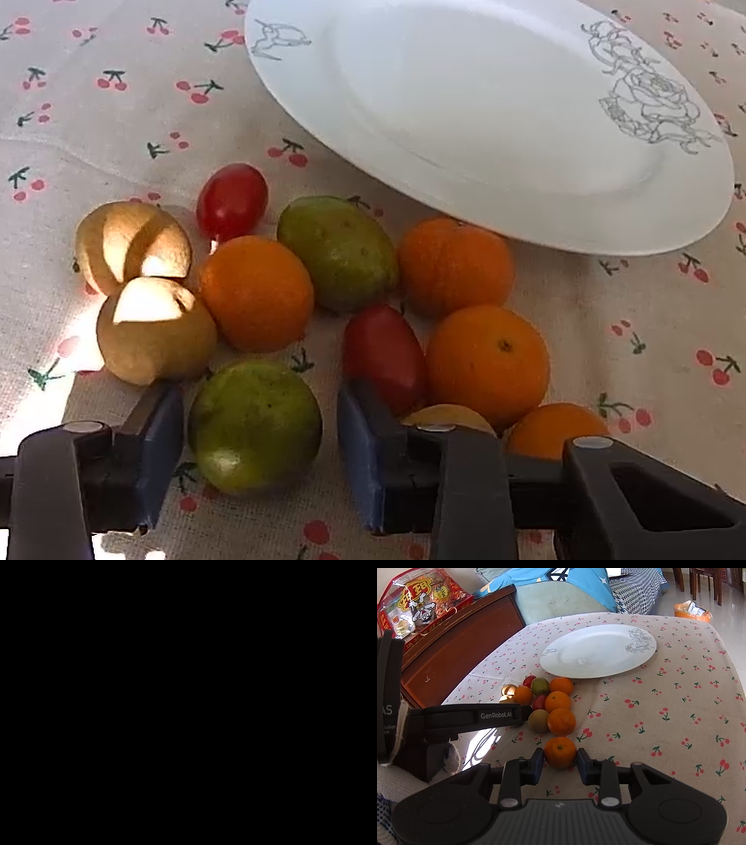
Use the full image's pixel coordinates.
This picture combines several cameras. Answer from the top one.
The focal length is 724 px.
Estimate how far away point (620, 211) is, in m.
0.225
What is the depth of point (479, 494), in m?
0.082
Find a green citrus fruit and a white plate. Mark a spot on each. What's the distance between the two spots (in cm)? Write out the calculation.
Green citrus fruit: pixel (255, 424), depth ≈ 14.5 cm
White plate: pixel (489, 95), depth ≈ 27.7 cm
Offset in the image plane ≈ 13.0 cm
Depth offset = 27.7 - 14.5 = 13.2 cm
Distance = √(offset in the image plane² + depth offset²) = √(13.0² + 13.2²) = 18.5 cm
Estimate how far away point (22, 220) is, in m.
0.206
